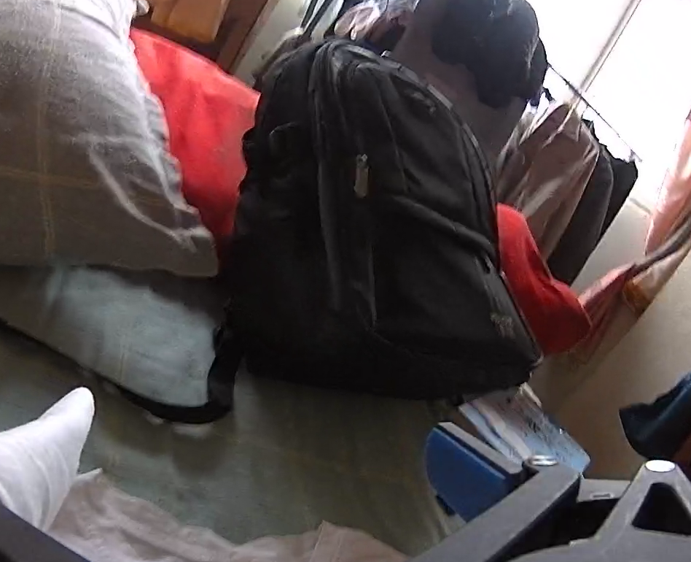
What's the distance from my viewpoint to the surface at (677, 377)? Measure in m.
1.55
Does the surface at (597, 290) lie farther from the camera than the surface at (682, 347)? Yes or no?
Yes.
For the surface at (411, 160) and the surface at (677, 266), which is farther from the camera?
surface at (677, 266)
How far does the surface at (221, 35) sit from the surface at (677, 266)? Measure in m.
1.71
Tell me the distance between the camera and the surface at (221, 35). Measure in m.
1.49
